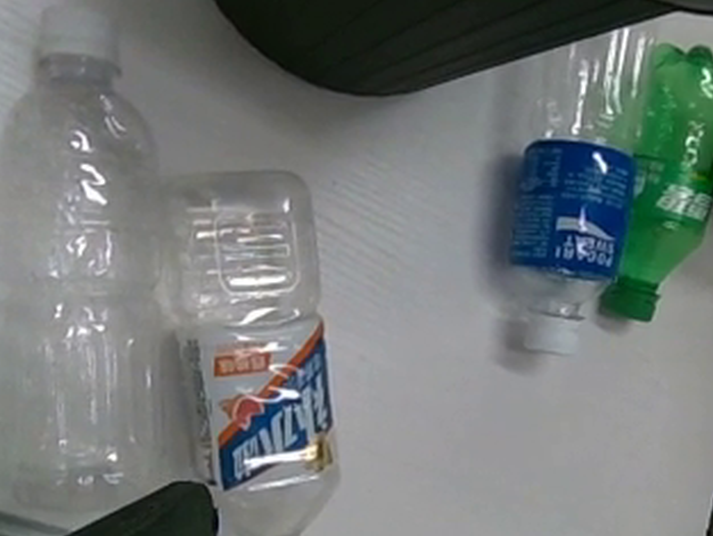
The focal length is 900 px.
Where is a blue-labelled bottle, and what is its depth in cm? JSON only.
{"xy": [575, 199], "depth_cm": 47.8}
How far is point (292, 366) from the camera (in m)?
0.40
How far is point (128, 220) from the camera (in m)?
0.38
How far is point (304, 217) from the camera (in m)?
0.40
